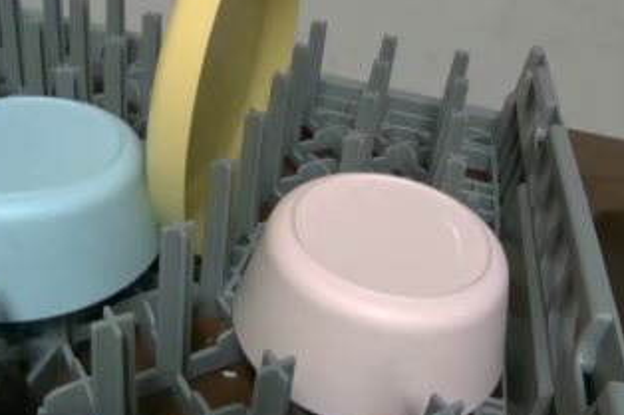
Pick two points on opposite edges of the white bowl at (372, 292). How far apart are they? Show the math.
Physical size ≈ 10.3 cm
Opposite edges: (238, 292), (505, 311)
Apparent size = √((505 - 238)² + (311 - 292)²) = 268 px
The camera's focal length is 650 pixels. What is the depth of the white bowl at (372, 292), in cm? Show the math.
Depth = focal length × physical size / apparent size = 650 × 10.3 / 268 = 25.0 cm
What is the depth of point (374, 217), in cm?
26.5
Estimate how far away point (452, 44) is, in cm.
59.2
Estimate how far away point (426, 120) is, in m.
0.538
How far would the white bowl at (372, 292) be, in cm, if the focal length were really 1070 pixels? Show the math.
Depth = focal length × physical size / apparent size = 1070 × 10.3 / 268 = 41.1 cm
